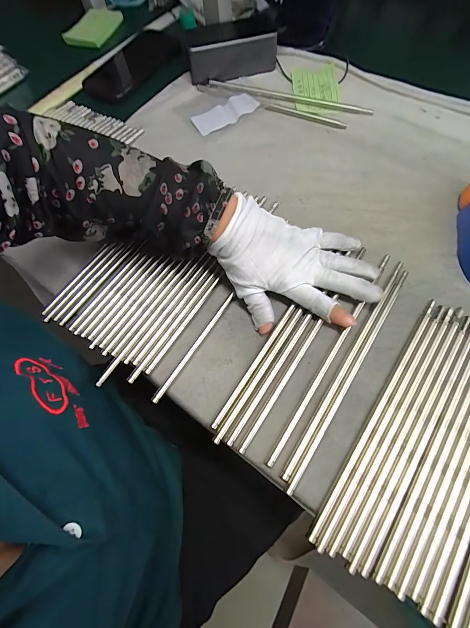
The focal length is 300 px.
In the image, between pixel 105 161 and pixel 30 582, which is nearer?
pixel 30 582

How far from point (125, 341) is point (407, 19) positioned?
0.885m

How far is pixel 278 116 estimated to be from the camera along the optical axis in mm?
430

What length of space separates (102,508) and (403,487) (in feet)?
0.723

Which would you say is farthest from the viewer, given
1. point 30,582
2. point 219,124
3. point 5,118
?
point 219,124

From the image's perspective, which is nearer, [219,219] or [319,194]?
[219,219]

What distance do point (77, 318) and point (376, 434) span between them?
30.1 cm

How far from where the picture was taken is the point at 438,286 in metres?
0.311

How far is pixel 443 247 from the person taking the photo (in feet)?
1.082

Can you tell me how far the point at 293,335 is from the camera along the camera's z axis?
0.293 m

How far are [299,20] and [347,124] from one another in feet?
0.651

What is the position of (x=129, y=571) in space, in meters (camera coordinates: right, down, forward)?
(-0.072, 0.176, 0.209)

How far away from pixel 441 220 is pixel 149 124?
0.408 meters

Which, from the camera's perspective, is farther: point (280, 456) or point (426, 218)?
point (426, 218)

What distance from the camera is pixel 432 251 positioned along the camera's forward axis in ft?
1.083

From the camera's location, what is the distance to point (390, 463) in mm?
244

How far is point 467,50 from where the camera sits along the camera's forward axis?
639 millimetres

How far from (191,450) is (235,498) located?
0.081m

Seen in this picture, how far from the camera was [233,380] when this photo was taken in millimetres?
282

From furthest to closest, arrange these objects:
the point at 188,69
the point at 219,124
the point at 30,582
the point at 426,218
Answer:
the point at 188,69, the point at 219,124, the point at 426,218, the point at 30,582

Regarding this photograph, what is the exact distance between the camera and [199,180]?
0.839 feet

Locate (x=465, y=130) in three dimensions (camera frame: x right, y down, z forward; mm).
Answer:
(308, -245, 408)

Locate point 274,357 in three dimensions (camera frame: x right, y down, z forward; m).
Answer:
(0.037, 0.041, 0.285)
